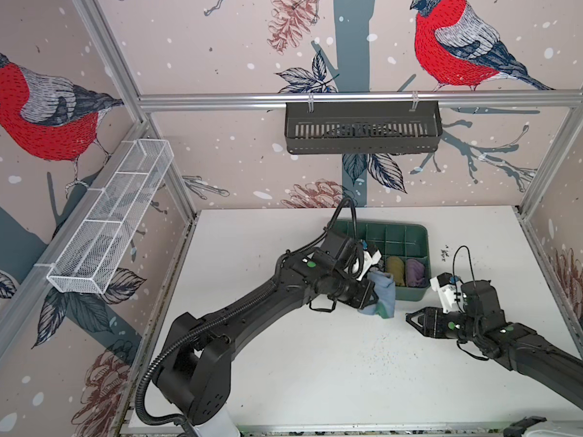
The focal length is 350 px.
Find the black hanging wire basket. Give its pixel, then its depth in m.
(330, 127), 1.075 m
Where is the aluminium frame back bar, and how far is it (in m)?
(575, 102), 0.936 m
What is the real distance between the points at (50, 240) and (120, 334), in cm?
32.5
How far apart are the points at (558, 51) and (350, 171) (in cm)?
63.0
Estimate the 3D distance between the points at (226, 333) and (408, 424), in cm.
55.0
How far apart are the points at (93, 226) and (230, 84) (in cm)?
47.6
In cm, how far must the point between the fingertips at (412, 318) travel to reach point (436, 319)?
10.9
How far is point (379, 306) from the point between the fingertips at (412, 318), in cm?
11.0
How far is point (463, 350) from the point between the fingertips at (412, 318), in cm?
14.7
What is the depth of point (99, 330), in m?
0.82
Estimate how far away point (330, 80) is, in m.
0.94
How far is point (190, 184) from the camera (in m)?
1.18
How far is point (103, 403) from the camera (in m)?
0.82
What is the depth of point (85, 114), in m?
0.79
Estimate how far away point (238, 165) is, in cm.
112.4
